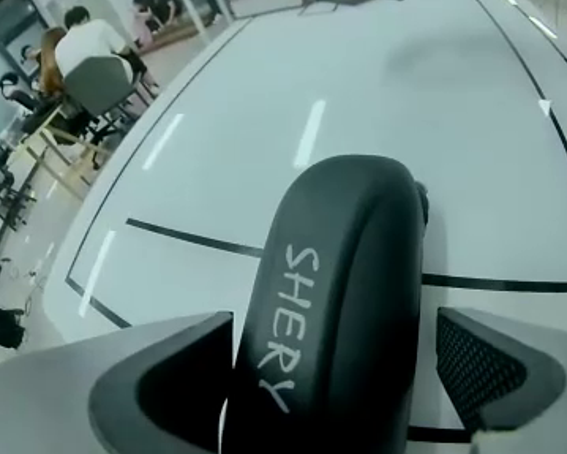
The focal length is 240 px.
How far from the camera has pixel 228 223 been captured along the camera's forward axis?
170mm

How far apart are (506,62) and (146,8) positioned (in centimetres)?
537.5

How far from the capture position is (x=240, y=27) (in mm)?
368

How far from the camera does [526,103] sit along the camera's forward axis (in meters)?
0.12

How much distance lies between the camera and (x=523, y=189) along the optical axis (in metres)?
0.10

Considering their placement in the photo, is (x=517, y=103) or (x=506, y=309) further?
(x=517, y=103)

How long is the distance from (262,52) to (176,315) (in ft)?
1.06

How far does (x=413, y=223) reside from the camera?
0.08 metres

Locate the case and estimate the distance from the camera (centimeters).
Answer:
(334, 293), 7.1 centimeters

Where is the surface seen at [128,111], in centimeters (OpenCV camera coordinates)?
(-157.0, -105.5, 207.7)

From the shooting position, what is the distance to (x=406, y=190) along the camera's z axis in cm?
8.5

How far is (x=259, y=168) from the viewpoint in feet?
0.60

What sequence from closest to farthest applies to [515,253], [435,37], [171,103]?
1. [515,253]
2. [435,37]
3. [171,103]

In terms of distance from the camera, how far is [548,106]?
109 mm

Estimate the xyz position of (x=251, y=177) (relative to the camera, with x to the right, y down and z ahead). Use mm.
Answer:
(-25, -37, 181)

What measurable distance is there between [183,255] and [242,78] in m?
0.22

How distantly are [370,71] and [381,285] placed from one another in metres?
0.22

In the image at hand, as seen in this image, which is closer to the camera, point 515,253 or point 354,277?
point 354,277
